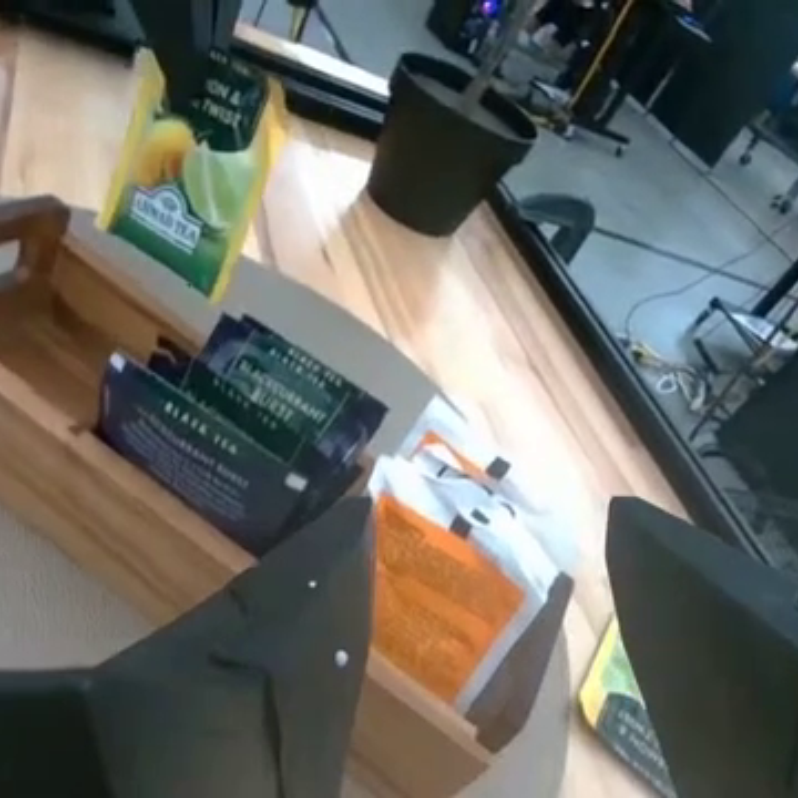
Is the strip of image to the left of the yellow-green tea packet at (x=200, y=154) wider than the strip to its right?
no
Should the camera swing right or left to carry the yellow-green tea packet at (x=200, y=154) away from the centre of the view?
right
